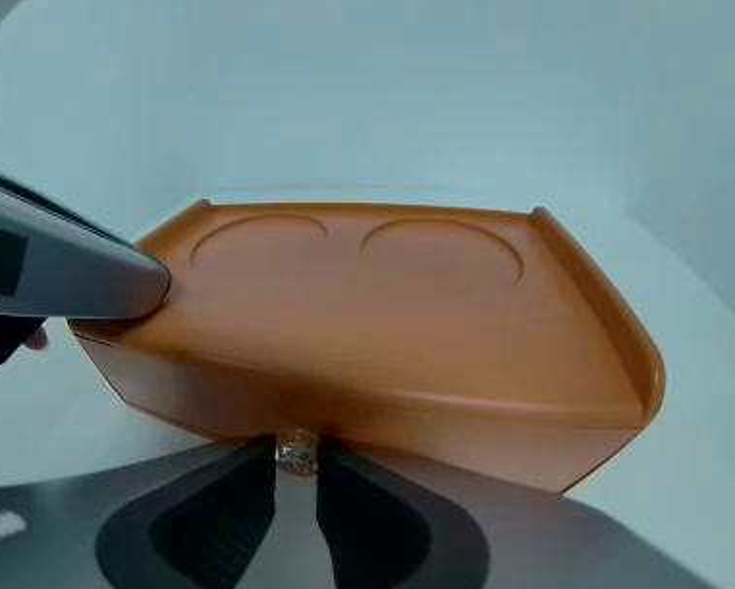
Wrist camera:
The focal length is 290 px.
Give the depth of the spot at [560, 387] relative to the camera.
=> Around 88 millimetres
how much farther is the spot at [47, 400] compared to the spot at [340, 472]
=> Around 39 millimetres
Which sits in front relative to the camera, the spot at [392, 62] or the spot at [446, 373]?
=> The spot at [446, 373]
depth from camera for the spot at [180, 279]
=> Around 129 millimetres
